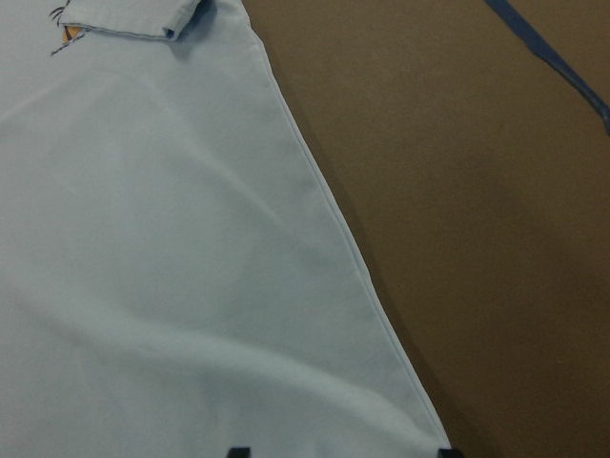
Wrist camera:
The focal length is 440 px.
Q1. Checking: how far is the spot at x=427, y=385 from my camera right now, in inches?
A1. That's 8.6in.

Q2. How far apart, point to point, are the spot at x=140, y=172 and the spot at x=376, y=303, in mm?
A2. They're about 201mm apart.

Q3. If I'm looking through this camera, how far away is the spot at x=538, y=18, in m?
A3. Around 0.265m.

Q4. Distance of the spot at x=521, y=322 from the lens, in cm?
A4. It's roughly 21.4cm from the lens.

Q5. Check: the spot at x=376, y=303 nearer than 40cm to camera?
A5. Yes.

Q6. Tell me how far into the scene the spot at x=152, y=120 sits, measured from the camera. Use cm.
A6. The depth is 34.0cm.

